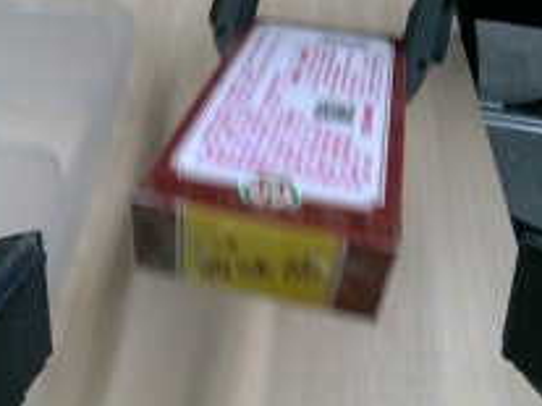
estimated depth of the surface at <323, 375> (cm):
22.9
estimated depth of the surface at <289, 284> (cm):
13.5
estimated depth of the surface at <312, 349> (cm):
23.7
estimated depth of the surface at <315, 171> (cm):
14.6
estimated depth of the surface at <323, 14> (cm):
42.7
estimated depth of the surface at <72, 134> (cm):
30.4
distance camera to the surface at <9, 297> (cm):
7.6
